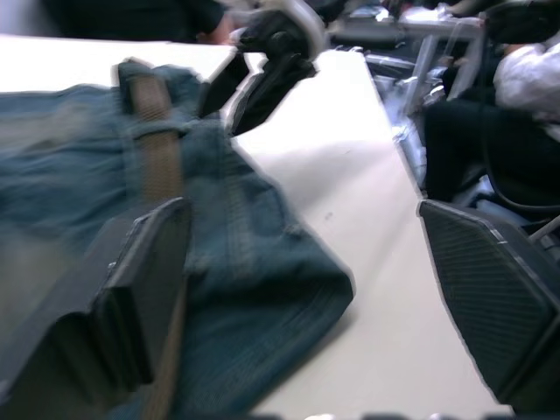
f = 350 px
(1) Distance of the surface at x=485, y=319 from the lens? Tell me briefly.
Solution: About 7.0 cm from the camera.
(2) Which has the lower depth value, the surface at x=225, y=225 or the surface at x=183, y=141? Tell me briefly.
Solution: the surface at x=225, y=225
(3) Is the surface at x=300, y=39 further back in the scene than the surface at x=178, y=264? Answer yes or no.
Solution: Yes
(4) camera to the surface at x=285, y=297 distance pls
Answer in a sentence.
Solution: It's roughly 15.8 cm from the lens.
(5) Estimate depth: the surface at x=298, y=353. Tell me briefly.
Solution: Looks like 14.1 cm.
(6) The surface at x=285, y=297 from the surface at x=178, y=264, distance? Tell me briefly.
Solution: Close to 8.2 cm.
